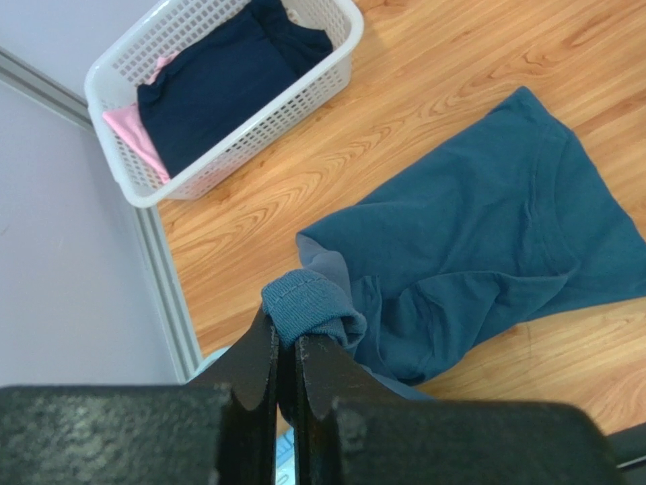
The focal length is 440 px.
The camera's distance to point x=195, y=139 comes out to 57.4 centimetres.
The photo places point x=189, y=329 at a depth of 60.2 centimetres.
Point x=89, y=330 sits 50.8 centimetres from the camera.
